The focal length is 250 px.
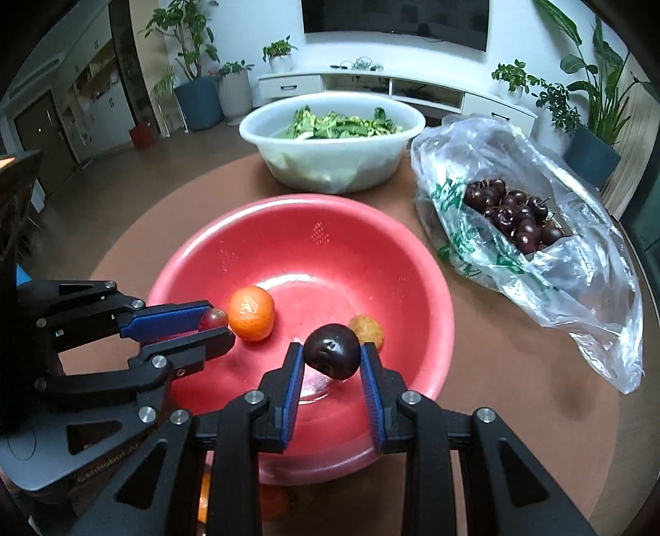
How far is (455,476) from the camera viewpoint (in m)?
0.119

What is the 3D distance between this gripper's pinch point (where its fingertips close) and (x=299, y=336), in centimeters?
6.1

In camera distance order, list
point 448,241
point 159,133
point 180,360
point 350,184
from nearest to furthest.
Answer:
point 180,360
point 448,241
point 350,184
point 159,133

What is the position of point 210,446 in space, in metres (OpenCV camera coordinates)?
(-0.039, 0.052, 0.063)

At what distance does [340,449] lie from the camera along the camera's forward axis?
95mm

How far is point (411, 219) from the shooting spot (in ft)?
0.836

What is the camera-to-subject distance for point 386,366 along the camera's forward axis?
153mm

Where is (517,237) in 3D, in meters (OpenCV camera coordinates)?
(0.173, -0.045, 0.184)

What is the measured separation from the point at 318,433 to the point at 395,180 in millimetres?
291

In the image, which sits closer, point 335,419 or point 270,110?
point 335,419

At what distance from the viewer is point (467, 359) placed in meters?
0.168

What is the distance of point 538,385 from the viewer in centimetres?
14.6

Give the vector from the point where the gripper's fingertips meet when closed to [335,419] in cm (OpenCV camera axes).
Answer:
(0.2, 4.4, 0.9)

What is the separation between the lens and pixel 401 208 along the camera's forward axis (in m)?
0.266

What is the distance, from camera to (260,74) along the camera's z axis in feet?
4.838

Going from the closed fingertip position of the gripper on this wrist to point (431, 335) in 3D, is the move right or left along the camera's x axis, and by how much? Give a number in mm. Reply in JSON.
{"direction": "right", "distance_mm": 52}

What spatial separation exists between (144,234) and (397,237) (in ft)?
1.068

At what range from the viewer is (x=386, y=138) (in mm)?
202

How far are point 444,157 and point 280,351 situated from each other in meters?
0.229

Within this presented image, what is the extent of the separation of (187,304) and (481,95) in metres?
1.826

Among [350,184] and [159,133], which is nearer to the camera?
[350,184]

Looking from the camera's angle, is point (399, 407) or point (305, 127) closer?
point (399, 407)

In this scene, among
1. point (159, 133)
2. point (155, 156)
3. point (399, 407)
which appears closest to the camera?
point (399, 407)

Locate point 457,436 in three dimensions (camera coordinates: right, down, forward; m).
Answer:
(0.041, 0.048, 0.064)

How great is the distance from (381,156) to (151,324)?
0.251m

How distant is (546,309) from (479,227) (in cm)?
8.6

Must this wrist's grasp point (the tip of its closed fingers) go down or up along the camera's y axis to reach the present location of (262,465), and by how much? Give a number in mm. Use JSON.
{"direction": "down", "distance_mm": 44}
